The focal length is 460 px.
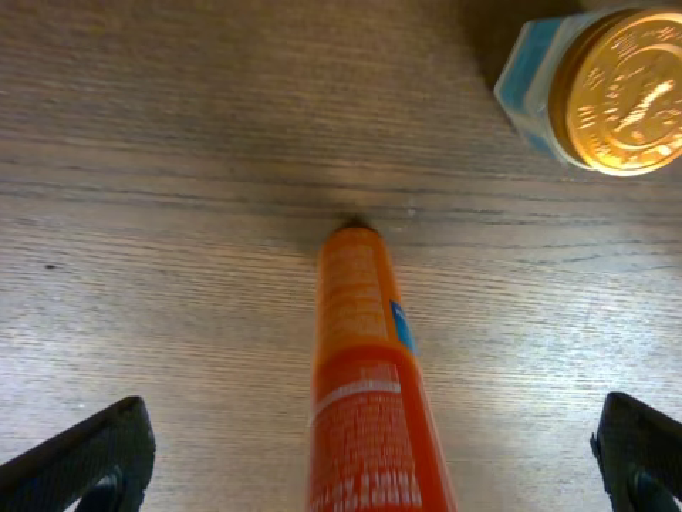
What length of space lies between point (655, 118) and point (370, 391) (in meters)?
0.095

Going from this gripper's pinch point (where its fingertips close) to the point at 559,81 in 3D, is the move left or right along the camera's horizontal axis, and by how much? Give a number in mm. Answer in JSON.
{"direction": "right", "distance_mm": 47}

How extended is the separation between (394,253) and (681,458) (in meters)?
0.121

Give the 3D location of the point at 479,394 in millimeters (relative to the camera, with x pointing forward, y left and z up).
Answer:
(207, -64, -64)

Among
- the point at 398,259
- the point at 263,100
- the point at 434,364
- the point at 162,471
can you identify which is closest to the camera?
the point at 263,100

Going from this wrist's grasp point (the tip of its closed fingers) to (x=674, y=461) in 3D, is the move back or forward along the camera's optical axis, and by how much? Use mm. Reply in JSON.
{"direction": "back", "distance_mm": 27}

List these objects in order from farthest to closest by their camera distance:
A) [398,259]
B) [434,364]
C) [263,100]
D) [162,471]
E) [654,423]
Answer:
[162,471] → [434,364] → [398,259] → [263,100] → [654,423]

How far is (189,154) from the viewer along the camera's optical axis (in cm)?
16.3

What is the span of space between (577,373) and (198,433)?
0.574ft

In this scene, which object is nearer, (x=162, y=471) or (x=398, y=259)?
(x=398, y=259)

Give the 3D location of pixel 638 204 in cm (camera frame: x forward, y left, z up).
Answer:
(17.0, -11.6, 2.0)

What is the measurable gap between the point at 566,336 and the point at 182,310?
0.530ft

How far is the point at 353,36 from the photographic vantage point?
148mm

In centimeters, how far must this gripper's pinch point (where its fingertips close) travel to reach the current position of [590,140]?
8.4

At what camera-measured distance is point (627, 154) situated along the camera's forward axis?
0.111m

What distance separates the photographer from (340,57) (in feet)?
0.493

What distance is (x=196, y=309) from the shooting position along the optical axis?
0.187m

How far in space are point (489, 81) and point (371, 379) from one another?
11.0cm

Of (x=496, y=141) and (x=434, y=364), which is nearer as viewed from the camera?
(x=496, y=141)

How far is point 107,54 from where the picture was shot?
152mm

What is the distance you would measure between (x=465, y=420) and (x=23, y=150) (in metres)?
0.206

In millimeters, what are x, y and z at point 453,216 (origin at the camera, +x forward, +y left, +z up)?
(172, -43, 15)

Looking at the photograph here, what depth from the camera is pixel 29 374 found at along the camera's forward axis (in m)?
0.199

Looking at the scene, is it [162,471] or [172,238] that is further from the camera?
[162,471]

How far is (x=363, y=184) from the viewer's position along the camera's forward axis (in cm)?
16.7

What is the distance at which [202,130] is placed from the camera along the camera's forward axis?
160 millimetres

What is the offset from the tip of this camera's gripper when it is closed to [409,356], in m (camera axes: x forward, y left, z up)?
(0.016, -0.010, 0.010)
